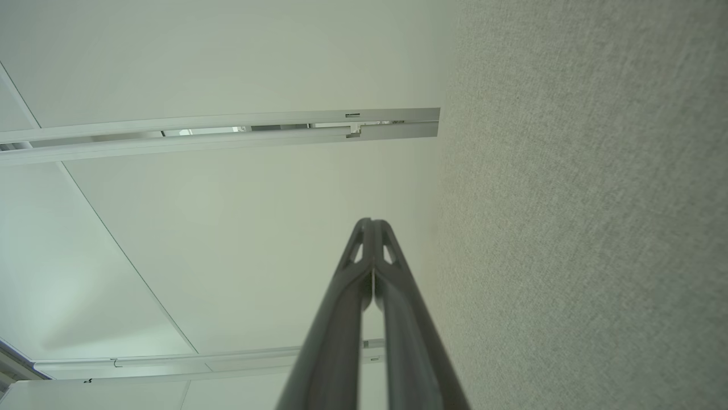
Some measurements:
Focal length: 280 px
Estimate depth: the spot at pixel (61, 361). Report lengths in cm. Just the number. 109.1
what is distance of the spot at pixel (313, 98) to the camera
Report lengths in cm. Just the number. 67.3
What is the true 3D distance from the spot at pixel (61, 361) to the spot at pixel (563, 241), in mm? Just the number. 1781
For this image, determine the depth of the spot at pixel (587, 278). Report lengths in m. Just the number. 0.155
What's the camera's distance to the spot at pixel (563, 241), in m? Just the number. 0.172
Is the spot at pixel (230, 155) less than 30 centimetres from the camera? no
